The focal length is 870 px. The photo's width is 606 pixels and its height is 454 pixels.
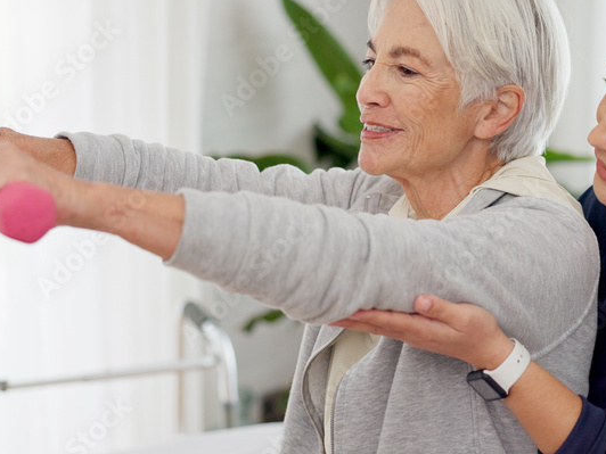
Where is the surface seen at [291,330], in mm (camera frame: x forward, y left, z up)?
(3268, 43, -385)

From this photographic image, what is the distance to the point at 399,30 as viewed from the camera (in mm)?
1221

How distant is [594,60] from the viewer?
2.66 m

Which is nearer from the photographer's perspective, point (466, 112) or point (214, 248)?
point (214, 248)

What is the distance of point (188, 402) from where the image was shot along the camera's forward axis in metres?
2.89

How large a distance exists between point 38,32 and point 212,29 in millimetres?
666

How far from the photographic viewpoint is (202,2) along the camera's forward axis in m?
2.70

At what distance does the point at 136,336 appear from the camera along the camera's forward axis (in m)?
2.70

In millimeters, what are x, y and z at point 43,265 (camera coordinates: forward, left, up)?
(2480, 720, -107)

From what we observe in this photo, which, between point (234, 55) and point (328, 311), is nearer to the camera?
point (328, 311)

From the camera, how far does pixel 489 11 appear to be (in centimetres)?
117

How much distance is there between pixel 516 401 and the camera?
1.04 m

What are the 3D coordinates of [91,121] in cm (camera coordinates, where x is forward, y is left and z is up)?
(251, 60, 30)

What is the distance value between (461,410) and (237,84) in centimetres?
204

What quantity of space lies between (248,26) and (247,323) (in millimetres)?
1008

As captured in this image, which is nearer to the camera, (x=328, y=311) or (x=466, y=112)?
(x=328, y=311)

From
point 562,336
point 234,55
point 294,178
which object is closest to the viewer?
point 562,336

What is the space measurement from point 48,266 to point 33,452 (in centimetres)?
52

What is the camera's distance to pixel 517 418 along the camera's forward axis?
1071mm

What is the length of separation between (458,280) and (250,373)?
7.64 ft

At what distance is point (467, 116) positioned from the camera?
1227mm

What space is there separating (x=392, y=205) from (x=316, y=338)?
0.85 feet

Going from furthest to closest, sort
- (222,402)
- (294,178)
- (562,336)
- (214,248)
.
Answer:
(222,402) > (294,178) > (562,336) > (214,248)
